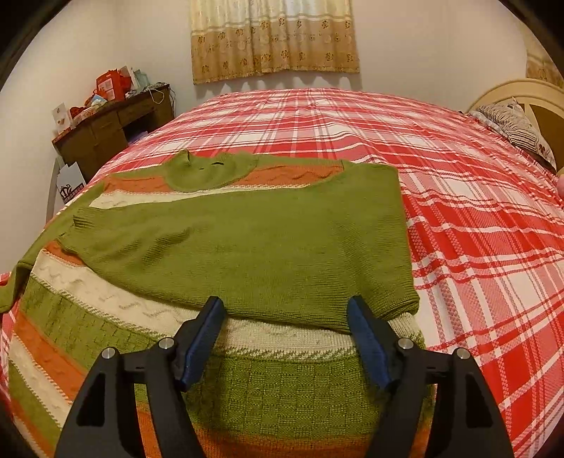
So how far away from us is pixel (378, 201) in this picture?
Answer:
0.160 m
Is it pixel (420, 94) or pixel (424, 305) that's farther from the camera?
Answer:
Pixel (420, 94)
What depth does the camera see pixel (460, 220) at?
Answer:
0.168 m
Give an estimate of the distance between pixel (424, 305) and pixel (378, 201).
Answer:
0.088 m
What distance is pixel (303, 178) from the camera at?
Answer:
0.216 m
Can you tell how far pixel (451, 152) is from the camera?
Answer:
0.298 m
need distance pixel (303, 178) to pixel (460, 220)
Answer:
0.175 m
